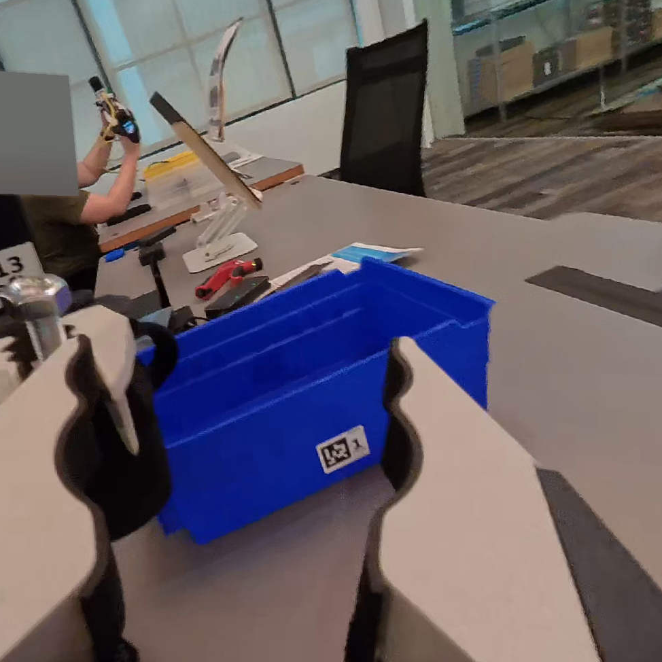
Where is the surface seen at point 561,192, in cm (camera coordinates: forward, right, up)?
(320.6, 115.3, 69.0)

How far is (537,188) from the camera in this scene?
3394mm

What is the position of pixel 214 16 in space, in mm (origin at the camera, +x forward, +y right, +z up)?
(4858, -1048, 2628)

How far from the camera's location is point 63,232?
188.7 cm

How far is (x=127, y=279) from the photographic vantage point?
1.39 metres

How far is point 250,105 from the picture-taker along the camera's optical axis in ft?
16.99

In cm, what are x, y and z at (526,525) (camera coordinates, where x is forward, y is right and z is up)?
(8.3, 2.7, -2.9)

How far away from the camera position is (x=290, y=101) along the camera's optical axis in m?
5.18

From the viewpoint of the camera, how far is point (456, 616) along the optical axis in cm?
6.7

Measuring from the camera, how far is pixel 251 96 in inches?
203.60

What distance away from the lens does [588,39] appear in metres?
5.33

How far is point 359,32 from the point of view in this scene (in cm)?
533.9
